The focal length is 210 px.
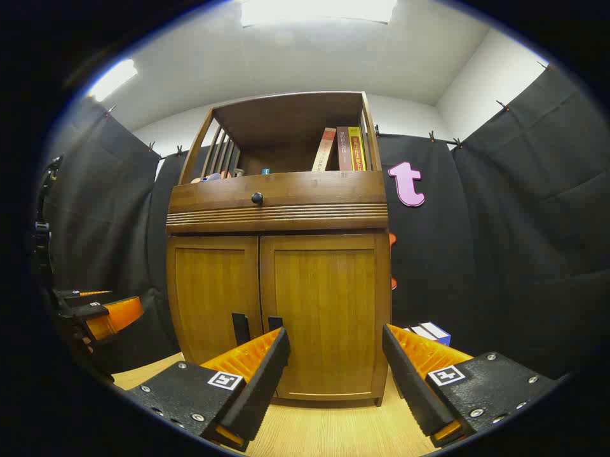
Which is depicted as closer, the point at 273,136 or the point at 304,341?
the point at 304,341

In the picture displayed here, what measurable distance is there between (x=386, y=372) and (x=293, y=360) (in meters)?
0.238

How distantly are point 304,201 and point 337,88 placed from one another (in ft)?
7.845

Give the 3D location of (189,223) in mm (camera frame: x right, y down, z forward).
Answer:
(-315, -16, 491)

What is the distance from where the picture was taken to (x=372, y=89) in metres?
1.854

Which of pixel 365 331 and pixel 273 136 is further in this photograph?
pixel 273 136

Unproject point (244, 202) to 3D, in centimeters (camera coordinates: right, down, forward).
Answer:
(-15.2, -7.3, 48.9)

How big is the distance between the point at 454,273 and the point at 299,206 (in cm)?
94.1

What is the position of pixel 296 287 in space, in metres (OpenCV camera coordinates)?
(-0.021, 0.149, 0.440)

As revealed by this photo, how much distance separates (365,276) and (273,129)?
33.27 inches

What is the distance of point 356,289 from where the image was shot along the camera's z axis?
0.419 metres

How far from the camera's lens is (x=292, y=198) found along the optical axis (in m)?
0.478

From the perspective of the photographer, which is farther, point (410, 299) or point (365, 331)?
point (410, 299)

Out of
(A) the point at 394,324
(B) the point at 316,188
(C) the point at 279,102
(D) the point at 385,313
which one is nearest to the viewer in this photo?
(D) the point at 385,313

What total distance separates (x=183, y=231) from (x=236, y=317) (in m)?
0.288

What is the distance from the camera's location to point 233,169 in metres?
1.012

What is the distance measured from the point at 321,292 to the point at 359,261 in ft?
0.384

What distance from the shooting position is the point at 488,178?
2.602 ft

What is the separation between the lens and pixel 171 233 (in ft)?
1.646

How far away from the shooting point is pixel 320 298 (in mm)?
427

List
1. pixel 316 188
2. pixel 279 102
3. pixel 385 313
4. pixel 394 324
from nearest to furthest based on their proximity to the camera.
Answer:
pixel 385 313
pixel 316 188
pixel 279 102
pixel 394 324

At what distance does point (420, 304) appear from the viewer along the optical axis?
0.837m

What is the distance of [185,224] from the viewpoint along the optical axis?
19.36 inches
